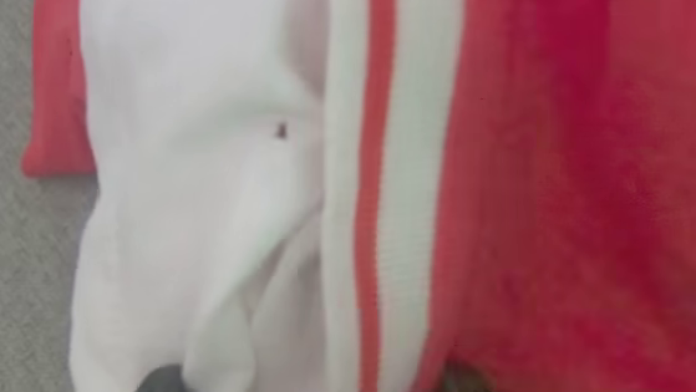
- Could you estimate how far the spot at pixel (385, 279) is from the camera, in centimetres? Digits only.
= 8.3
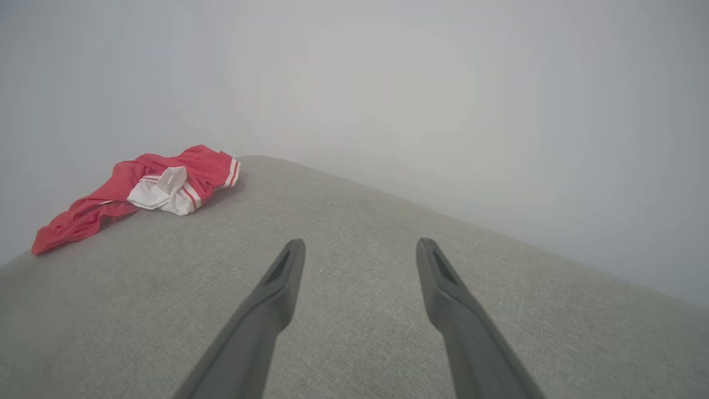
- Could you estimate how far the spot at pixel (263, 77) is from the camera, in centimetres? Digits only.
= 65.8
